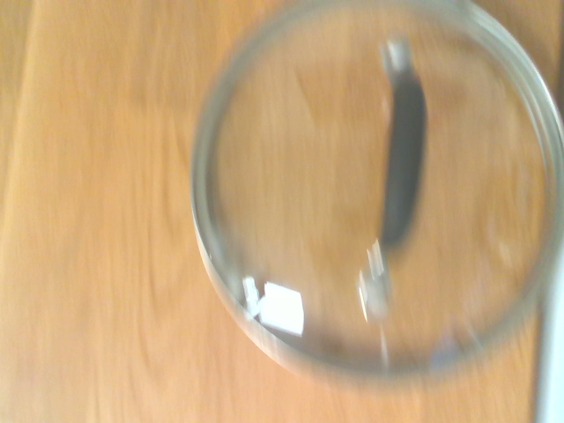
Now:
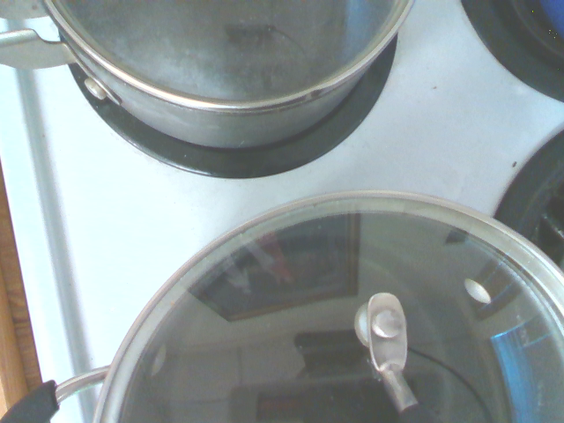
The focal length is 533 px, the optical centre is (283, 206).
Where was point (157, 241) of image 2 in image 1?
out of view
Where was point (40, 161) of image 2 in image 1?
out of view
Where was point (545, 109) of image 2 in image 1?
out of view
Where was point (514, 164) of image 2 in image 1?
out of view
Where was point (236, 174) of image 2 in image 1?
out of view
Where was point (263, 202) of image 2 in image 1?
out of view
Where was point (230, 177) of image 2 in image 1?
out of view
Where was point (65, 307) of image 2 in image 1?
out of view
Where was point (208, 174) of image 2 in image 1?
out of view
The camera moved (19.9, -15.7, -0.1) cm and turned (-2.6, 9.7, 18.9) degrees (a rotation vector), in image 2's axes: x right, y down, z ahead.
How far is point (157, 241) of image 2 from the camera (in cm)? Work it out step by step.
Same point in image 1: out of view, so can't triangulate
Estimated depth ≈ 29.7 cm
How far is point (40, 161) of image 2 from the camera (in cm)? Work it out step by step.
Same point in image 1: out of view, so can't triangulate
Estimated depth ≈ 29.0 cm
